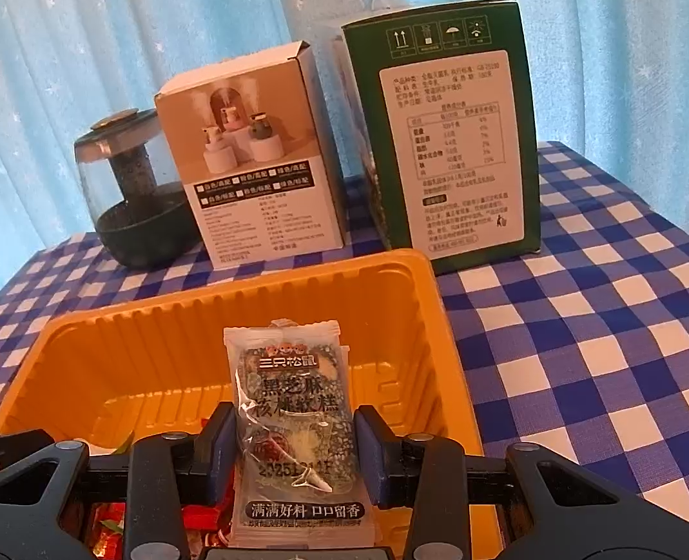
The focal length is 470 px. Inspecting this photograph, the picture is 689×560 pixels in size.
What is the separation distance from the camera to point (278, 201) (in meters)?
0.43

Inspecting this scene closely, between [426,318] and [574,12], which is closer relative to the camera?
[426,318]

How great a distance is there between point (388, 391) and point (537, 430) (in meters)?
0.09

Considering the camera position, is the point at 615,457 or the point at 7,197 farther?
the point at 7,197

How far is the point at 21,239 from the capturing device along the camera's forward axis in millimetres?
993

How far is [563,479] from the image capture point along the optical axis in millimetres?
77

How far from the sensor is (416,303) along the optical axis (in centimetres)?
25.7

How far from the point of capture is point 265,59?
39.0 centimetres

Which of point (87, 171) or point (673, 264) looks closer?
point (673, 264)

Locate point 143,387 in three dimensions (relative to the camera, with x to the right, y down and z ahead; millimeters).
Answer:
(-144, 77, 322)

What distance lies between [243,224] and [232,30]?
41.0 cm

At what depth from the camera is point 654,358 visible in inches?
10.38

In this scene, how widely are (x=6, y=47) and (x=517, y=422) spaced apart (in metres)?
1.00

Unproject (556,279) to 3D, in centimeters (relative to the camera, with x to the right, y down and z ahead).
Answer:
(16.4, -0.1, 34.7)

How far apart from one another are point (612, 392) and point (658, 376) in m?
0.04

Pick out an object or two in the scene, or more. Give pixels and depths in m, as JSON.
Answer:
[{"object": "dark sesame snack packet", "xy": [294, 422], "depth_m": 0.134}]

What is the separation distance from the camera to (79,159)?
453 millimetres

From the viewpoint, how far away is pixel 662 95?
544mm
